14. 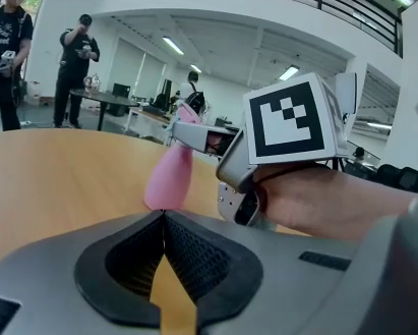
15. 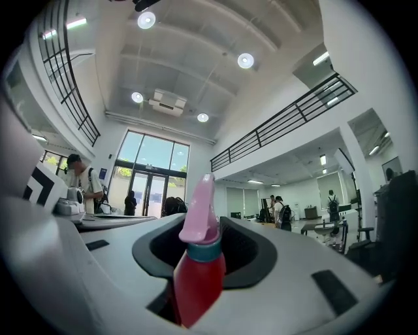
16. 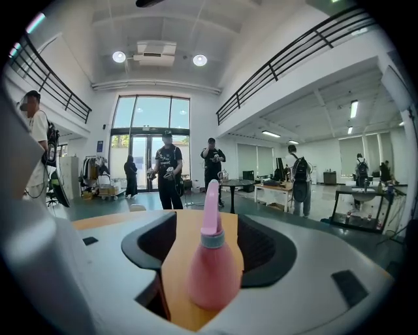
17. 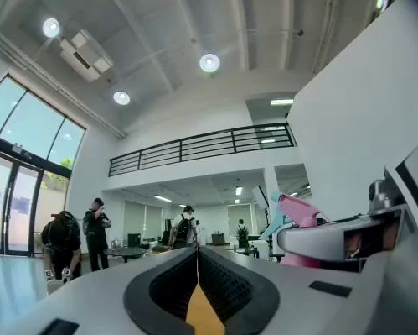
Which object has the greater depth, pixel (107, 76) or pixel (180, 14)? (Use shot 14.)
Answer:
Pixel (107, 76), by depth.
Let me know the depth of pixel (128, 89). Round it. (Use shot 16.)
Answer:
It's about 2.4 meters away.
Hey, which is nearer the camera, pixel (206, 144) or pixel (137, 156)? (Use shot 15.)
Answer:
Pixel (137, 156) is closest.
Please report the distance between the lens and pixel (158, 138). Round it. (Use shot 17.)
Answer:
The depth is 3.4 meters.
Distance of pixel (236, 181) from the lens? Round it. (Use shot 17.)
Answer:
I'd say 3.3 meters.
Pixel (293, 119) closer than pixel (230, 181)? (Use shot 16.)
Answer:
no
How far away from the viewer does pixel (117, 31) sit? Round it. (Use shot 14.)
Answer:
Somewhere near 2.2 meters.
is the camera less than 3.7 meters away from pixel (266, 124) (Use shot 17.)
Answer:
yes
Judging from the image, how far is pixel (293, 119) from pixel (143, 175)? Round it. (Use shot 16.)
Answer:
Looks like 4.8 meters.
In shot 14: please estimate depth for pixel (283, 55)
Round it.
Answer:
Its depth is about 2.2 meters.
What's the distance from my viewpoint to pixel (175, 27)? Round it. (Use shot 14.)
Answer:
2.1 meters or so.
